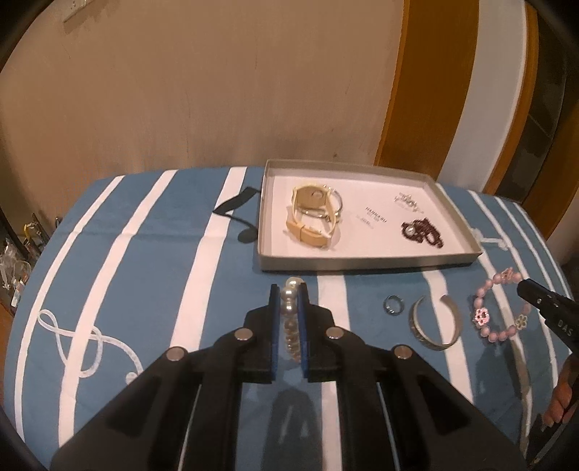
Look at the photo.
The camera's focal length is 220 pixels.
For this photo, is the spot at (352, 255) or the spot at (278, 210) closer to the camera?
spot at (352, 255)
Along the viewing direction, how far away is the spot at (264, 276) (cm)? Leave out the unit.
22.0
Please report the distance between the lens and the spot at (233, 254). Answer in cm. Leave out the unit.
23.6
Determine the distance from the spot at (264, 276) to the spot at (278, 210). Answer in cm. Leave out the unit.
10.2
quick check: the spot at (257, 393) or the spot at (181, 254) closer to cam?
spot at (257, 393)
Range to the spot at (438, 288) (cm)? Leave out the unit.
21.3
